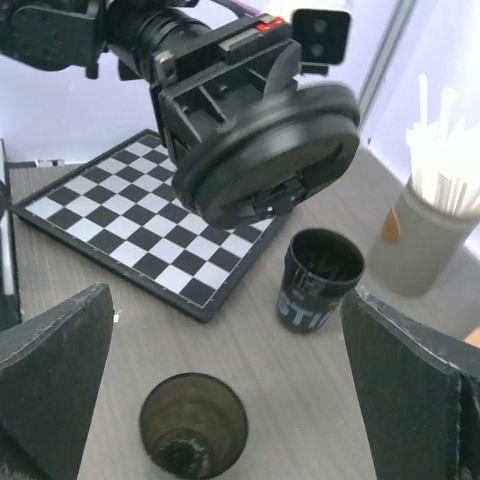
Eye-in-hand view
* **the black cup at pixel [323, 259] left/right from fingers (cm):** 11.5 to the right
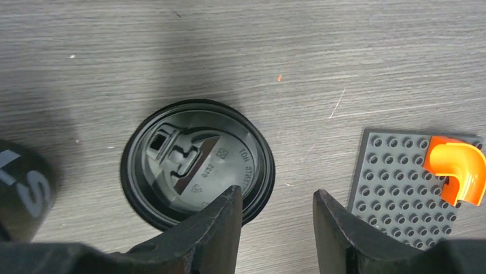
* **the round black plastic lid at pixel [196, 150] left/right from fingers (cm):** 4.9 to the left
